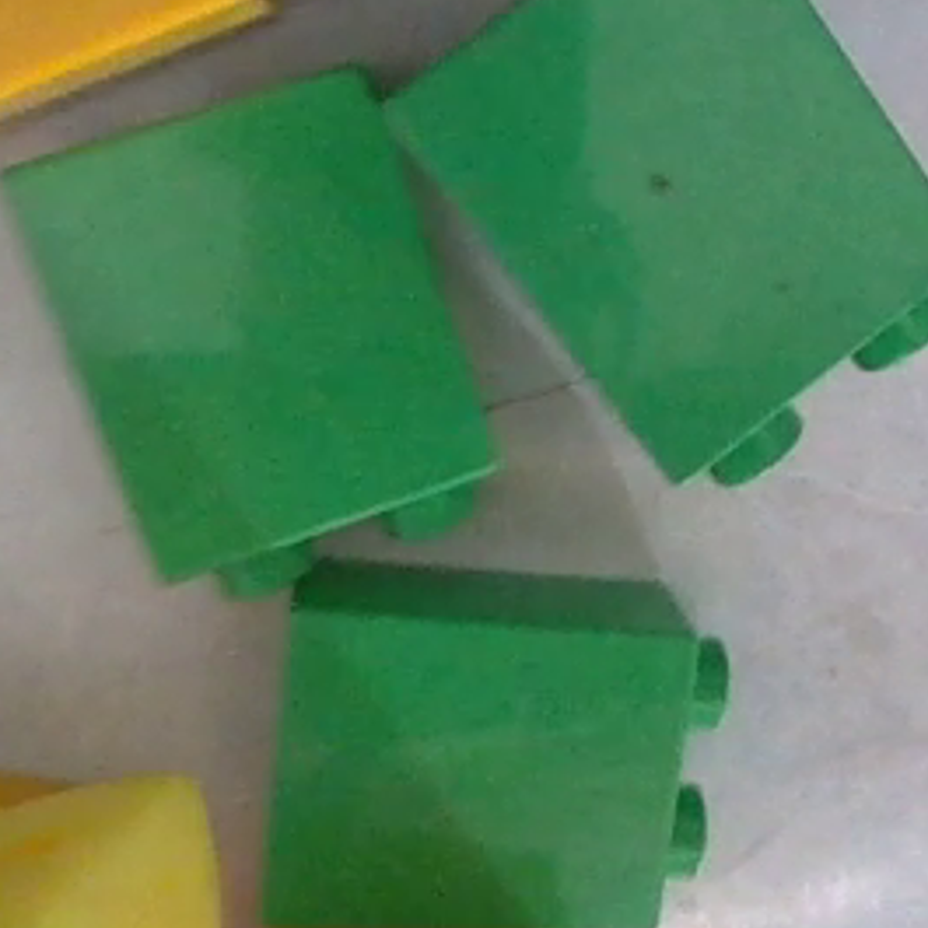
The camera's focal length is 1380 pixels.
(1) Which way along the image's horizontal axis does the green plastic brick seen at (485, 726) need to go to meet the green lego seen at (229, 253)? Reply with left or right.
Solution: left
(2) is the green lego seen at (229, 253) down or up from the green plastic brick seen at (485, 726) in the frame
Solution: up
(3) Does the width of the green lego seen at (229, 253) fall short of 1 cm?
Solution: Nope.
